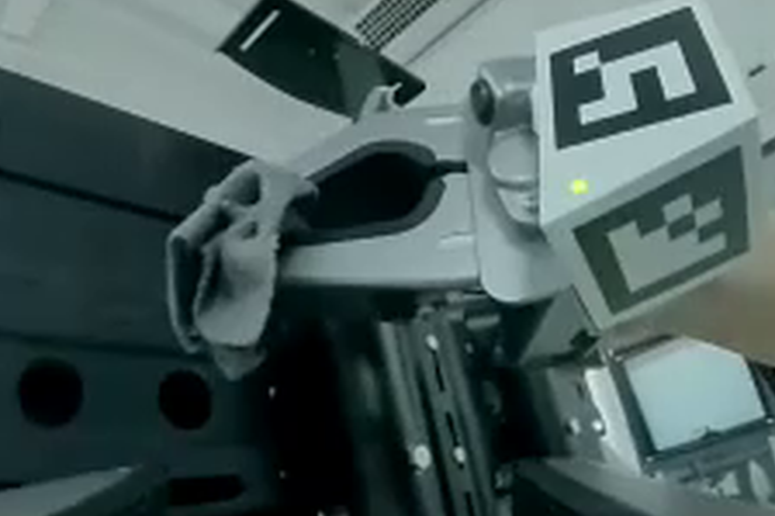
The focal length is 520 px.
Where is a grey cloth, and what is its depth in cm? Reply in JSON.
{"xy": [226, 251], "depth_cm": 18.0}
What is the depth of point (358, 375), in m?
0.291
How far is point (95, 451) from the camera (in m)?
0.211
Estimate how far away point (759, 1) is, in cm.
219.4
